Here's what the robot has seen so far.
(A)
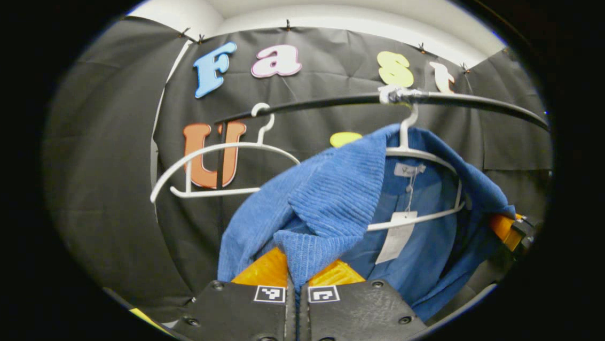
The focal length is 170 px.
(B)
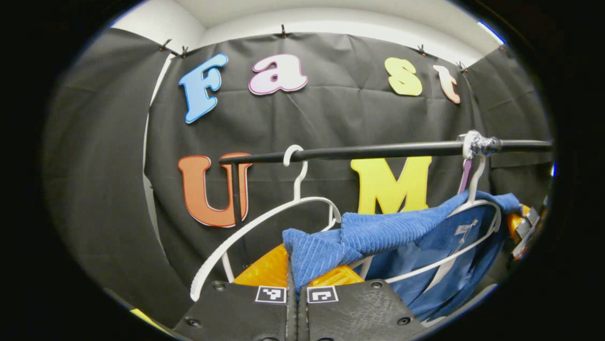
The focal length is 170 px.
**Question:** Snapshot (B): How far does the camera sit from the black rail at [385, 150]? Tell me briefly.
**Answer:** Maybe 16.7 centimetres.

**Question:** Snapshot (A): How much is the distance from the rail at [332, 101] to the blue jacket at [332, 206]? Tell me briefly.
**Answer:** It's about 16.4 centimetres.

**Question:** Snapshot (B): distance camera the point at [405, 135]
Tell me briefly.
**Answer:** It's about 52.9 centimetres away.

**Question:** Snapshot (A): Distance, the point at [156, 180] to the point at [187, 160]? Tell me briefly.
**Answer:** About 66.8 centimetres, straight-line.

